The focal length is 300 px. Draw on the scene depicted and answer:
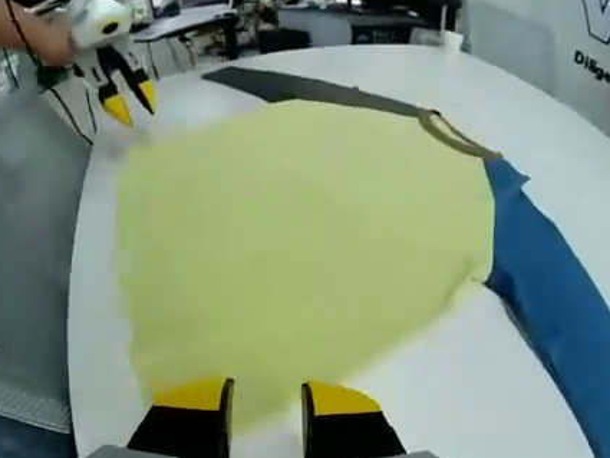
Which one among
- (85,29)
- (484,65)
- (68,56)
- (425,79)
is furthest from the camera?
(484,65)

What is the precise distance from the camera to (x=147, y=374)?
15.7 centimetres

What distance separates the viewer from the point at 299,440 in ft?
0.443

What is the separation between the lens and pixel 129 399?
0.143m

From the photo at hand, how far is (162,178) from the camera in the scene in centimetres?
30.4

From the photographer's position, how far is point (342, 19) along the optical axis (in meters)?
1.894

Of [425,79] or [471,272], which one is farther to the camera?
[425,79]

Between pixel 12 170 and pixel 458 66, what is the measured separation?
986 mm

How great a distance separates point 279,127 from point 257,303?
0.251 m

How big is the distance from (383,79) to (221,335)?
54.7 centimetres

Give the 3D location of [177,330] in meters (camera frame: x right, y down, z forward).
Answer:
(-0.082, 0.067, 0.179)

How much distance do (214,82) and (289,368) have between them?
1.861 feet

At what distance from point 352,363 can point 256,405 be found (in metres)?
0.060

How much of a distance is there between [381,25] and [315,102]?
2.130 metres

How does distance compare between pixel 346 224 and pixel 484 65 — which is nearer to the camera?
pixel 346 224

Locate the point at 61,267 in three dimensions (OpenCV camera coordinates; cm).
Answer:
(-23.9, 3.7, 22.9)

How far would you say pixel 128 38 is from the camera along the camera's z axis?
0.996 feet

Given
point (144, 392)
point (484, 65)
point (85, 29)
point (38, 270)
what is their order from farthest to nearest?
point (484, 65) → point (85, 29) → point (38, 270) → point (144, 392)

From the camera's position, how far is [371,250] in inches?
8.94

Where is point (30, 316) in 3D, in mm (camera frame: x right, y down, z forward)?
(-212, 68, 159)

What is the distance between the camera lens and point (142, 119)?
1.447ft

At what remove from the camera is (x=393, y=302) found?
0.195 meters

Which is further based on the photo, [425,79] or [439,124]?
[425,79]
